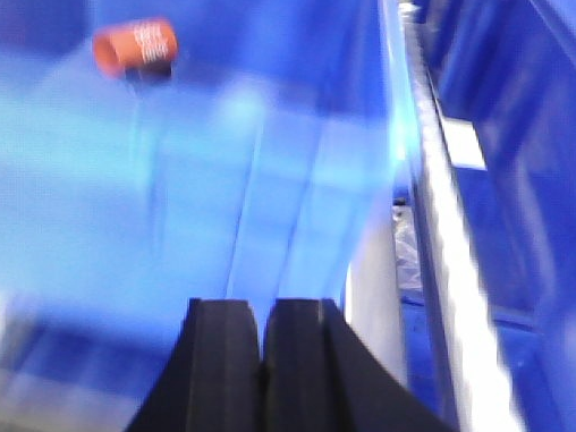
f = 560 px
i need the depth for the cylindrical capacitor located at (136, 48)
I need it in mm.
564 mm

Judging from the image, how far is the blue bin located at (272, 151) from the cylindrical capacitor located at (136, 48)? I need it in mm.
382 mm

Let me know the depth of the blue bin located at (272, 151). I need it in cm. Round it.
24 cm

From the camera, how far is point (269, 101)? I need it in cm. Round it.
61 cm

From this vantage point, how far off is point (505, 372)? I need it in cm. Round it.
39 cm

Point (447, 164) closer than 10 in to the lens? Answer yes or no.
no

